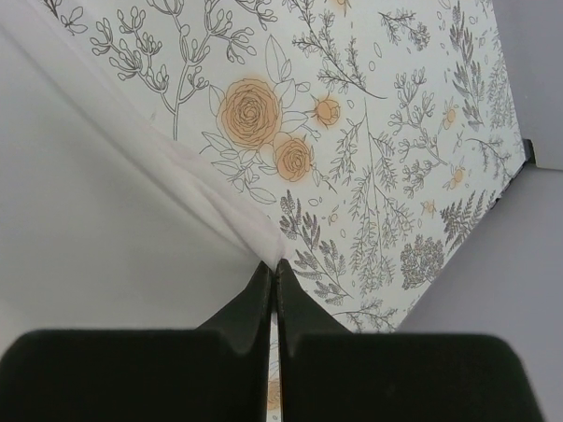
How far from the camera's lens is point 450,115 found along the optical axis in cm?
31.1

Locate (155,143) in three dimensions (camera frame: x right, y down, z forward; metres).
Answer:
(-0.061, -0.033, 0.177)

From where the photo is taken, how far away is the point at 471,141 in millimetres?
337

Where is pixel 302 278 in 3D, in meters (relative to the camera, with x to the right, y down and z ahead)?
(0.015, 0.049, 0.263)

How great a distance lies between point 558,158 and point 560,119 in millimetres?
53

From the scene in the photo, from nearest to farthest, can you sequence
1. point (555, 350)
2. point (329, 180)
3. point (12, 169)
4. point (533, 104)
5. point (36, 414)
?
point (36, 414) → point (12, 169) → point (329, 180) → point (555, 350) → point (533, 104)

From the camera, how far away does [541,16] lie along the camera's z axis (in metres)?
0.31

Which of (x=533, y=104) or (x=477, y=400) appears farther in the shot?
(x=533, y=104)

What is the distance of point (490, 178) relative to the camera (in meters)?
0.37

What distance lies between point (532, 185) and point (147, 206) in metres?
0.43

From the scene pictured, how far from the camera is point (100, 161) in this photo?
0.17 metres

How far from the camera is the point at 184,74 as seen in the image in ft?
0.61

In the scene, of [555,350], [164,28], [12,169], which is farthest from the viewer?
[555,350]

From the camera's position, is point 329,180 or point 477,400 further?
point 329,180

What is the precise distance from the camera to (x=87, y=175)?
0.17 m

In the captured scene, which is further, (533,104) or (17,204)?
(533,104)

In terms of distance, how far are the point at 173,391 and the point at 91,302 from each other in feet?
0.59

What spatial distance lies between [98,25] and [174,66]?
0.04 metres

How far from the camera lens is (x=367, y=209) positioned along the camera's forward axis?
0.927 ft

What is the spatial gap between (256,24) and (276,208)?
0.350ft

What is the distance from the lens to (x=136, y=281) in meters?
0.19

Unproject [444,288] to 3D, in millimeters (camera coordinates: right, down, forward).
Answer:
(170, 81, 379)

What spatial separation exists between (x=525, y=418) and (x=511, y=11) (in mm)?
384
